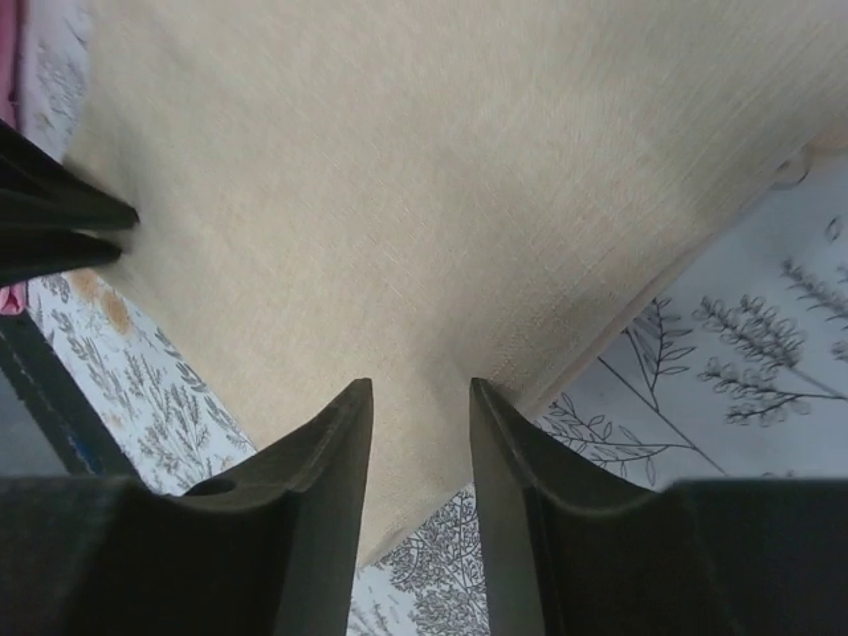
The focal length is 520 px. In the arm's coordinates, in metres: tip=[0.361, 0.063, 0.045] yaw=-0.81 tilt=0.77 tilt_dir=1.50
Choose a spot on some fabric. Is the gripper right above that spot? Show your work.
Fabric: pixel (387, 175)
Going straight down, the gripper lands at: (469, 357)
Gap right in the image ≈ -0.033 m
Gap up in the image ≈ 0.057 m
Image right, in the arm's axes = (cos(yaw), sin(yaw)) = (cos(-0.81), sin(-0.81)) = (0.689, -0.724)
Image up, in the arm's axes = (-sin(yaw), cos(yaw)) = (0.724, 0.689)
Move = gap right × image right + gap up × image up = -0.033 × (0.689, -0.724) + 0.057 × (0.724, 0.689) = (0.019, 0.063) m
New position = tip + move = (0.361, 0.063) + (0.019, 0.063) = (0.380, 0.126) m
Distance to move = √(0.019² + 0.063²) = 0.066 m
Lined up (within 0.02 m)? 0.066 ≥ 0.02, so no
